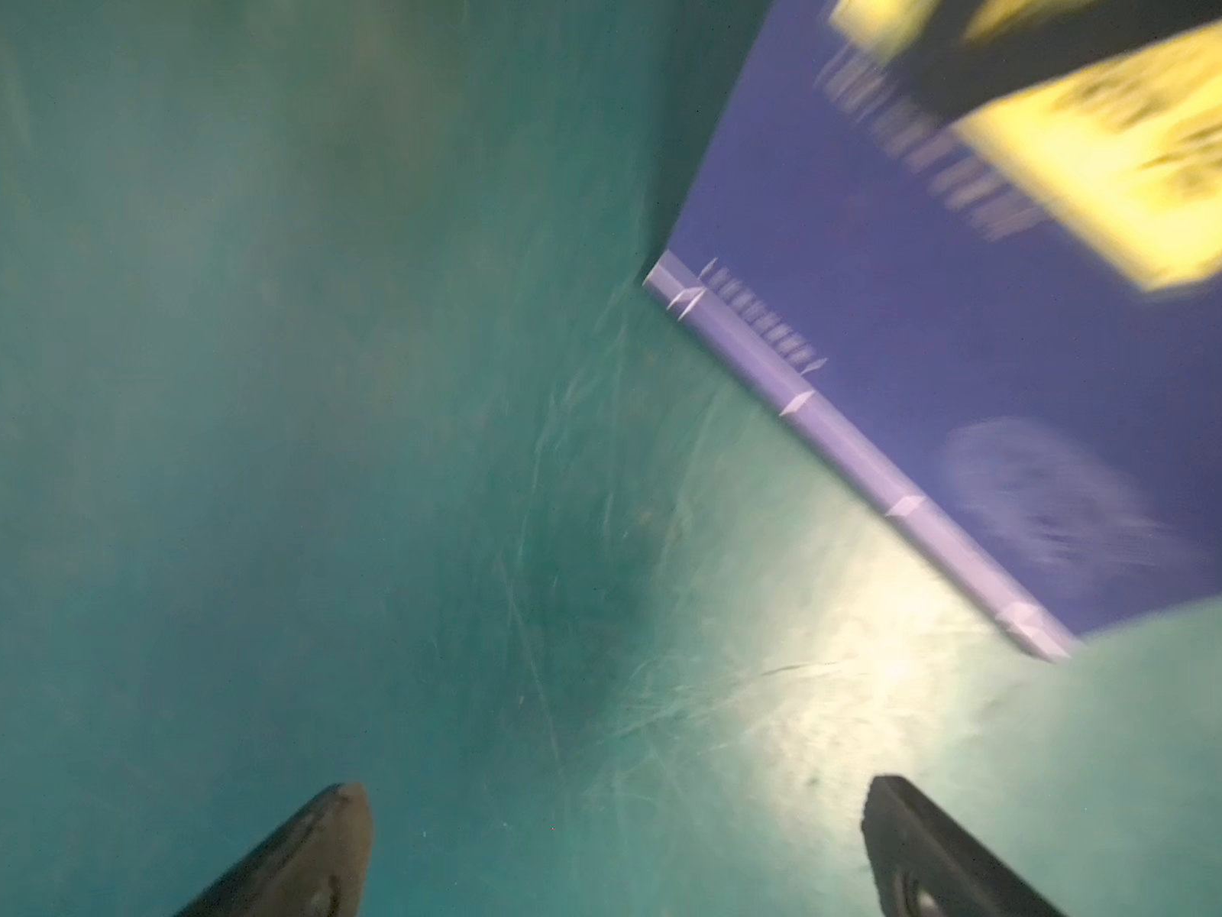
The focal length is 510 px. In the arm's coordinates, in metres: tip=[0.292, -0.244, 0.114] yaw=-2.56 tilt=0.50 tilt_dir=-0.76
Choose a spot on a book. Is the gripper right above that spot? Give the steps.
Book: at (1013, 253)
Going straight down, the gripper lands at: (656, 619)
Gap right in the image ≈ 0.076 m
Gap up in the image ≈ 0.091 m
Image right, in the arm's axes = (cos(yaw), sin(yaw)) = (cos(-2.56), sin(-2.56)) = (-0.836, -0.549)
Image up, in the arm's axes = (-sin(yaw), cos(yaw)) = (0.549, -0.836)
Move = gap right * image right + gap up * image up = 0.076 * (-0.836, -0.549) + 0.091 * (0.549, -0.836) = (-0.014, -0.118) m
New position = tip + move = (0.292, -0.244) + (-0.014, -0.118) = (0.278, -0.362) m
Length of the move = sqrt((-0.014)^2 + (-0.118)^2) = 0.119 m
Lined up (within 0.02 m)? 0.119 >= 0.02, so no
